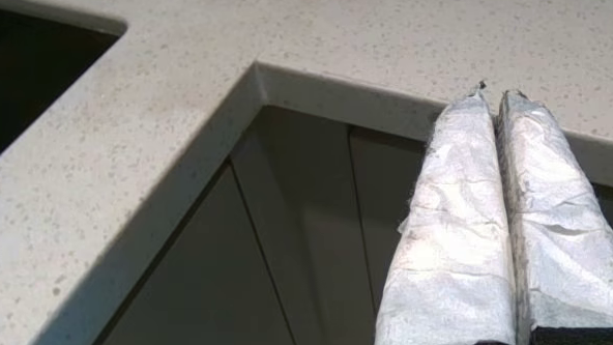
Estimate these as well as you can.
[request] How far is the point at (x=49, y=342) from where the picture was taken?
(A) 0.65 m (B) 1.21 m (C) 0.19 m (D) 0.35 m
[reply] (D) 0.35 m
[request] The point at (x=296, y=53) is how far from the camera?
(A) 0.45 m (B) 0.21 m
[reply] (A) 0.45 m
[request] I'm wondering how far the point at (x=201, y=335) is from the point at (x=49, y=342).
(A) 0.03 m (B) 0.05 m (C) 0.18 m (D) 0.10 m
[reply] (C) 0.18 m
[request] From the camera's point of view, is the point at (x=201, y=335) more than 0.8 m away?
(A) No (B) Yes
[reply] (A) No
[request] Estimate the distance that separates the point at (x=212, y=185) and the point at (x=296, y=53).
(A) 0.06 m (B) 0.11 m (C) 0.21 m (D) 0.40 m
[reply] (B) 0.11 m
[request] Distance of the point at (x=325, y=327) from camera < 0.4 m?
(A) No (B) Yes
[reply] (A) No
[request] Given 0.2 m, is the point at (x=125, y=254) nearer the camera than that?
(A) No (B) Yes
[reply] (A) No
